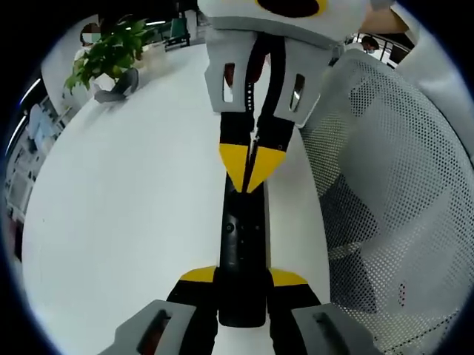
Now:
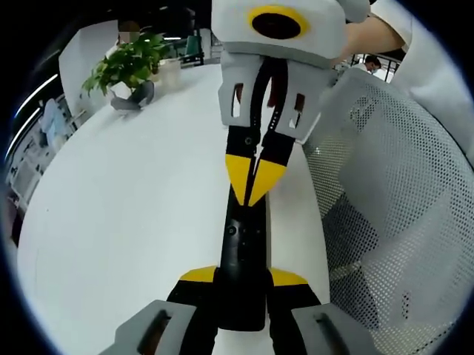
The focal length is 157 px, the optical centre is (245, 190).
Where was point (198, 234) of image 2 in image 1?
[195, 232]
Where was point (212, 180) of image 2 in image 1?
[204, 171]
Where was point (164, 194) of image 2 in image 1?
[156, 191]
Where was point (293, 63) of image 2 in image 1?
[292, 41]
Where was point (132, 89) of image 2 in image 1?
[115, 80]
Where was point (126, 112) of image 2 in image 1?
[111, 103]
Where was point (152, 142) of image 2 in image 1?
[140, 133]
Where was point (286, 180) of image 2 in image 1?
[283, 168]
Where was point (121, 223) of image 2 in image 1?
[116, 226]
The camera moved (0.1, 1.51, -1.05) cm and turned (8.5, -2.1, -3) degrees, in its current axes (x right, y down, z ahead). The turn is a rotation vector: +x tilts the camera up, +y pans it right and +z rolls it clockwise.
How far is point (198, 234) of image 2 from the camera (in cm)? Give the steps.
In image 1: (195, 232)
Lens distortion: small
Corrected for the turn = (195, 232) rotated by (-8.5, 2.1, 3) degrees = (196, 255)
Disparity in y = 255 - 234 = 21 px
Pixels from centre = 255 - 190 = 65 px
Depth = (focal length * move down - pixels from centre * move ahead) / disparity = (157 * 1.51 - 65 * (-1.05)) / 21 = (237.07 - (-68.25)) / 21 = 305.32 / 21 = 14.5 cm
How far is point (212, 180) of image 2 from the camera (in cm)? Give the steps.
In image 1: (204, 171)
Lens distortion: small
Corrected for the turn = (204, 171) rotated by (-8.5, 2.1, 3) degrees = (211, 193)
Disparity in y = 193 - 180 = 13 px
Pixels from centre = 193 - 190 = 3 px
Depth = (focal length * move down - pixels from centre * move ahead) / disparity = (157 * 1.51 - 3 * (-1.05)) / 13 = (237.07 - (-3.15)) / 13 = 240.22 / 13 = 18.5 cm
